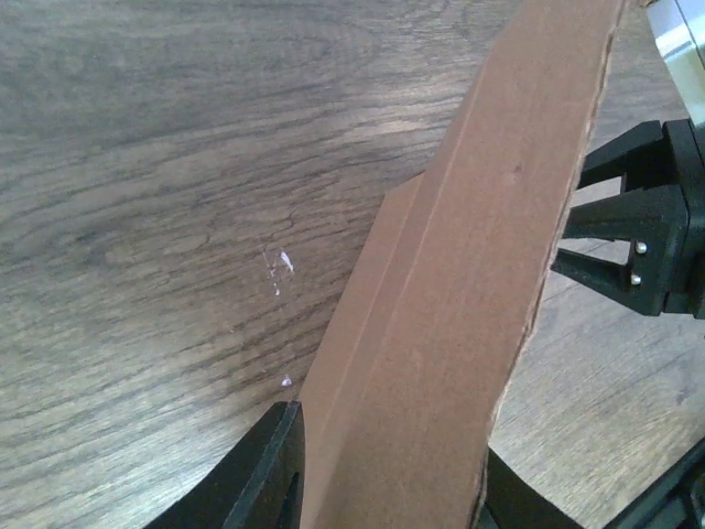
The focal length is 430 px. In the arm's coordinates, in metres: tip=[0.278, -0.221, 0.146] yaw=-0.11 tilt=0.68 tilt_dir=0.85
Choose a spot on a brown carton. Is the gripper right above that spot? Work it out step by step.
Brown carton: at (432, 324)
Going straight down, the gripper lands at: (359, 425)
Offset right in the picture ≈ 0.006 m
Offset up in the picture ≈ 0.022 m
Picture right, in the arm's axes = (cos(yaw), sin(yaw)) = (cos(-0.11), sin(-0.11)) = (0.994, -0.110)
Picture up, in the arm's axes = (-sin(yaw), cos(yaw)) = (0.110, 0.994)
Move = offset right * picture right + offset up * picture up = 0.006 * (0.994, -0.110) + 0.022 * (0.110, 0.994) = (0.008, 0.021) m
Target = tip + move = (0.278, -0.221) + (0.008, 0.021) = (0.286, -0.200) m
Length of the move = sqrt(0.008^2 + 0.021^2) = 0.022 m
Lined up (within 0.02 m)? 0.022 >= 0.02, so no
